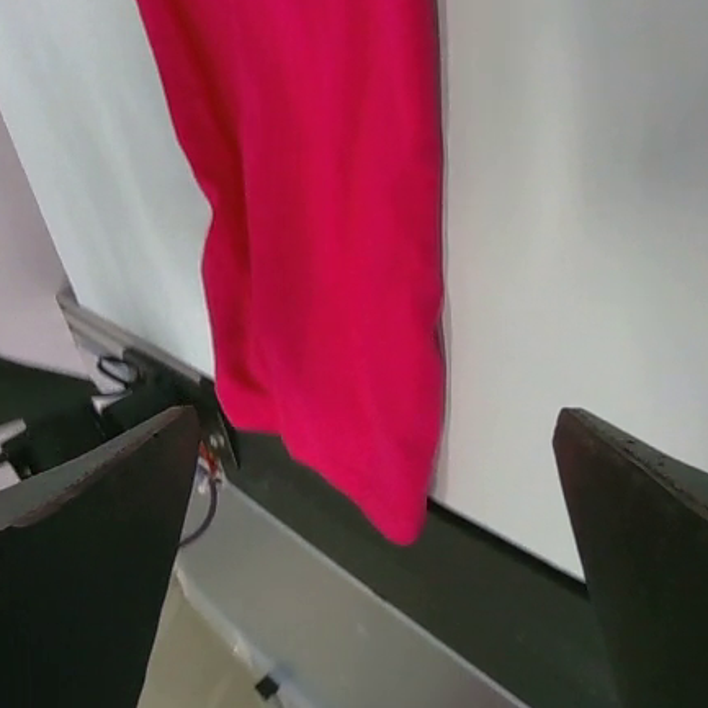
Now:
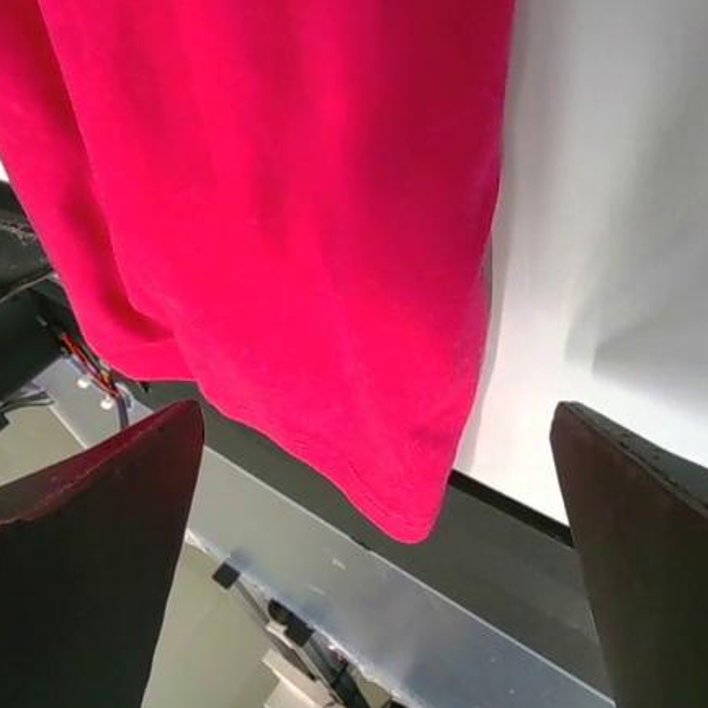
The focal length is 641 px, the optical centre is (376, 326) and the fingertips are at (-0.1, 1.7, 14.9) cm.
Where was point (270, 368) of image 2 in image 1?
[322, 396]
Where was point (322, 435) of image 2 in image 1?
[352, 460]
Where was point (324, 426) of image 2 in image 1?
[353, 450]
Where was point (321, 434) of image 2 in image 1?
[351, 458]
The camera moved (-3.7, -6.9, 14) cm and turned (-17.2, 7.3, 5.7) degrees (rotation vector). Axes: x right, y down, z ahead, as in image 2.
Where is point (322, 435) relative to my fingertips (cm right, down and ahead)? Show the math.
In image 1: (352, 460)
Lens distortion: small
Without the rotation = (352, 460) rotated by (17.2, -7.3, -5.7) degrees = (274, 272)
Parallax in y = 272 - 435 = -163 px
Pixels from centre = 272 - 326 = -54 px
Depth = (focal length * move down - pixels from centre * move ahead) / parallax = (641 * (-6.9) - (-54) * 14) / (-163) = (-4422.9 - (-756)) / (-163) = -3666.9 / (-163) = 22.5 cm
Right of the camera = (x - centre x) * depth / focal length = (322 - 376) * 22.5 / 641 = -1.9 cm
Down from the camera = (y - centre y) * depth / focal length = (435 - 326) * 22.5 / 641 = 3.8 cm
From the fingertips = (right, down, depth) - fingertips = (-1.9, 3.8, 22.5) - (-0.1, 1.7, 14.9) = (-1.8, 2.1, 7.6) cm
Between the fingers? no
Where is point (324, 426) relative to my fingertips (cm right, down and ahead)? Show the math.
In image 1: (353, 450)
Lens distortion: small
Without the rotation = (353, 450) rotated by (17.2, -7.3, -5.7) degrees = (274, 262)
Parallax in y = 262 - 426 = -164 px
Pixels from centre = 262 - 326 = -64 px
Depth = (focal length * move down - pixels from centre * move ahead) / parallax = (641 * (-6.9) - (-64) * 14) / (-164) = (-4422.9 - (-896)) / (-164) = -3526.9 / (-164) = 21.5 cm
Right of the camera = (x - centre x) * depth / focal length = (324 - 376) * 21.5 / 641 = -1.7 cm
Down from the camera = (y - centre y) * depth / focal length = (426 - 326) * 21.5 / 641 = 3.4 cm
From the fingertips = (right, down, depth) - fingertips = (-1.7, 3.4, 21.5) - (-0.1, 1.7, 14.9) = (-1.6, 1.7, 6.6) cm
Between the fingers? no
